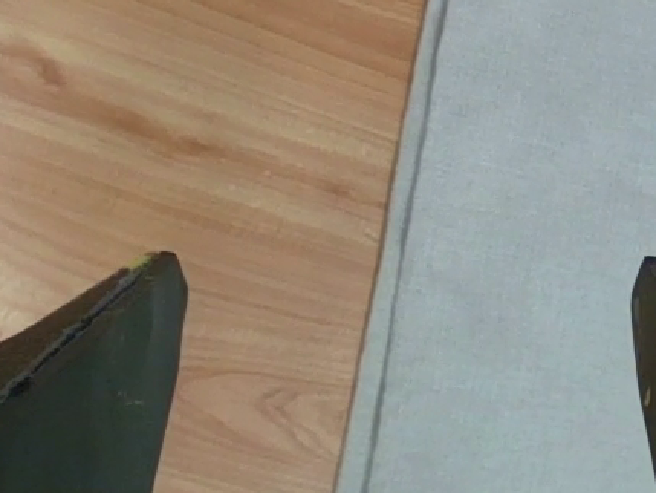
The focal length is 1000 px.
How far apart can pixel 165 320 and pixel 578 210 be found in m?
0.29

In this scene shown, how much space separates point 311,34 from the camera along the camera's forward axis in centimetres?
37.1

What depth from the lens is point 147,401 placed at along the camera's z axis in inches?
5.28

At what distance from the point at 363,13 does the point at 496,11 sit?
0.06 metres

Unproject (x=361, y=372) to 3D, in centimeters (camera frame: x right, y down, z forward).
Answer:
(1.4, 4.7, 38.4)

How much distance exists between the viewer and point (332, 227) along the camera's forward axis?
0.38 metres

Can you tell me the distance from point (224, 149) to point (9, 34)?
0.272ft

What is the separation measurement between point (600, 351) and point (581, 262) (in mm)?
38

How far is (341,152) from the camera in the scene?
37.7 centimetres

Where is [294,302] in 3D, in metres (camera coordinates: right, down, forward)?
(-0.011, 0.020, 0.376)

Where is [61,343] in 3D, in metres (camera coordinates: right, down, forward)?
(-0.028, 0.010, 0.110)

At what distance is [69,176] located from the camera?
353 millimetres

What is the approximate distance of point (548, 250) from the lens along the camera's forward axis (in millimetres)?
400

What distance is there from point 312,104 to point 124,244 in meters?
0.09

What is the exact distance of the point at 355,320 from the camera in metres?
0.38

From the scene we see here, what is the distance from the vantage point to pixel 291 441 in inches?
14.94

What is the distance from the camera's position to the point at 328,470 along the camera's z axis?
1.260 feet
